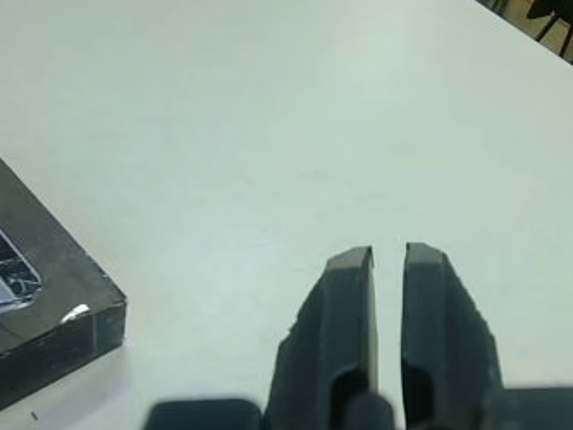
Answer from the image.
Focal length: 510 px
Operator: Has the point at (462, 98) got more than 200 millimeters of space between it and the camera? Answer yes or no.
Robot: Yes.
Operator: What's the range from the camera to the point at (131, 147)? Answer in a sentence.
Robot: I'd estimate 267 millimeters.
Operator: camera to the point at (420, 114) distance pls
Answer in a sentence.
Robot: The depth is 355 millimeters.
Operator: Compare the point at (128, 98) with the point at (71, 379): which one is closer to the camera? Answer in a sentence.
Robot: The point at (71, 379) is nearer.
Operator: The point at (317, 55) or the point at (123, 179): which one is nearer the camera? Tell me briefly.
Robot: The point at (123, 179), I think.
Operator: I need the actual distance from the point at (462, 98) to the point at (71, 379), not the on-screen one. Tell me briefly.
Robot: Approximately 328 millimeters.
